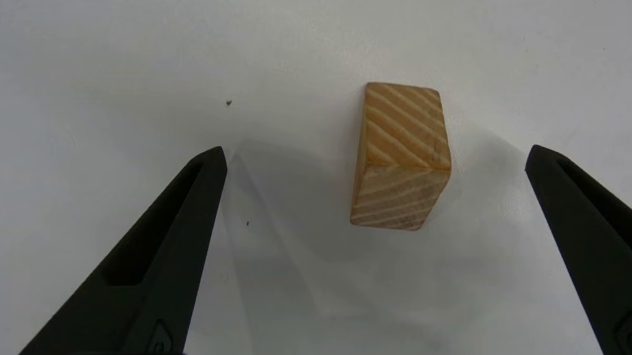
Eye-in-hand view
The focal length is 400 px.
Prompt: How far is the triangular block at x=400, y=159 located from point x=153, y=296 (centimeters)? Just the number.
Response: 7.0

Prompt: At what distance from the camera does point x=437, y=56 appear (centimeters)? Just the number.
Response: 13.0

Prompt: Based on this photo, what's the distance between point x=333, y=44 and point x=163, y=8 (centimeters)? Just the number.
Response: 5.4

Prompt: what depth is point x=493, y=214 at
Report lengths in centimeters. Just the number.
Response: 13.8

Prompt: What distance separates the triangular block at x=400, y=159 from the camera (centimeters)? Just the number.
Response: 11.2

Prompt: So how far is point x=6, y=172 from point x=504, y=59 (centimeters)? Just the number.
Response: 16.6

